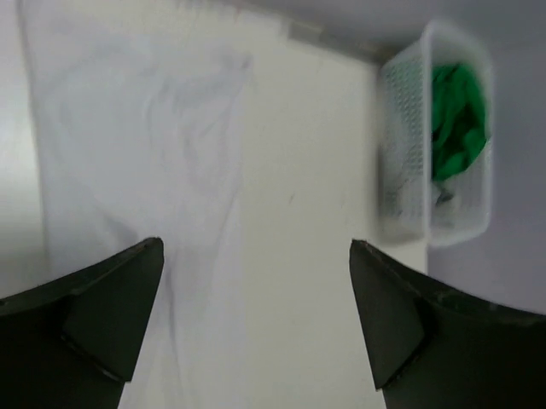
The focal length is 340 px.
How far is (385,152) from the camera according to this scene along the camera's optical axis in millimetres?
576

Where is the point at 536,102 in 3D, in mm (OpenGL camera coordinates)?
(483, 189, -594)

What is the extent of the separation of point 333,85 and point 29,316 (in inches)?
20.20

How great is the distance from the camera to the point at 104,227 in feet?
1.043

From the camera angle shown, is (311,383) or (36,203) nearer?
(36,203)

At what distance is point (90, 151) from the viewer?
0.307 metres

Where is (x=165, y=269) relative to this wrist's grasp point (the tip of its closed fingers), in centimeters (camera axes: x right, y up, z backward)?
(-10.3, -5.0, -20.8)

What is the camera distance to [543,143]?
0.590 metres

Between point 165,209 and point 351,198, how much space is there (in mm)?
312

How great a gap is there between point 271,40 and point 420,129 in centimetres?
25.4

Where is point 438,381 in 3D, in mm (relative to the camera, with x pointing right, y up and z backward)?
(37, -38, -72)

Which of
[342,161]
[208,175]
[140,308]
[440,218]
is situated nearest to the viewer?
[140,308]

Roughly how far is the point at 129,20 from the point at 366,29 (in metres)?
0.355

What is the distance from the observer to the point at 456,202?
26.84 inches

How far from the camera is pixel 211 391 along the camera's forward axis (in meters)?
0.400

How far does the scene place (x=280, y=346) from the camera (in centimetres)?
46.7

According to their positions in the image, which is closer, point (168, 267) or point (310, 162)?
point (168, 267)

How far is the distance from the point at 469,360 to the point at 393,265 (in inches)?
1.92

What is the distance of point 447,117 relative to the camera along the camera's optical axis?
60.6 centimetres

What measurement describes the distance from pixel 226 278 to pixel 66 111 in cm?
24.2

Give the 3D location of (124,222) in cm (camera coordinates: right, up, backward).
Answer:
(-14.0, -1.5, -32.9)

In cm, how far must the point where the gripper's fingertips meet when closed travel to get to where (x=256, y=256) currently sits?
28.7

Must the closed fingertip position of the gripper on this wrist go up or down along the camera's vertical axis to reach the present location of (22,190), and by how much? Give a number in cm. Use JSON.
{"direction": "up", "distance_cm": 3.1}

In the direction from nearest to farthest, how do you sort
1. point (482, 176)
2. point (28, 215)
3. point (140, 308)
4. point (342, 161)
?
1. point (140, 308)
2. point (28, 215)
3. point (342, 161)
4. point (482, 176)

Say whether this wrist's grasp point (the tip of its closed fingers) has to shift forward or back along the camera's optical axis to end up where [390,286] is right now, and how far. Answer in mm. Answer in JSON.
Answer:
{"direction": "back", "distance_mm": 52}

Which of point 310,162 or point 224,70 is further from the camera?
point 310,162

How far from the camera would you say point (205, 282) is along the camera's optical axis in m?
0.389
